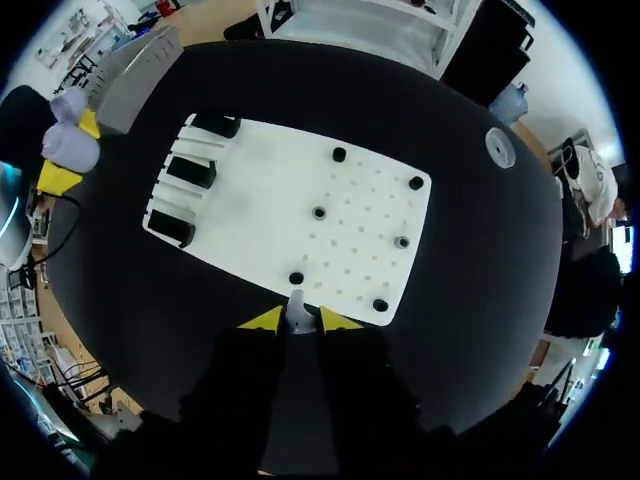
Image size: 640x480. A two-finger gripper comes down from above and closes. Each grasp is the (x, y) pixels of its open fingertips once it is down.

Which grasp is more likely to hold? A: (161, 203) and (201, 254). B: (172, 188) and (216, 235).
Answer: A

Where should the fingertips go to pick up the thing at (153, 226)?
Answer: [[171, 247], [184, 208]]

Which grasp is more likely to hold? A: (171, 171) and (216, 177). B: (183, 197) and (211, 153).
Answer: B

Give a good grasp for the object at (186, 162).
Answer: [[190, 195], [205, 157]]

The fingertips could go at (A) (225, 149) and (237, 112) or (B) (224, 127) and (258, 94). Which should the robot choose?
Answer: A

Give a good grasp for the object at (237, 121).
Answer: [[210, 144], [226, 112]]

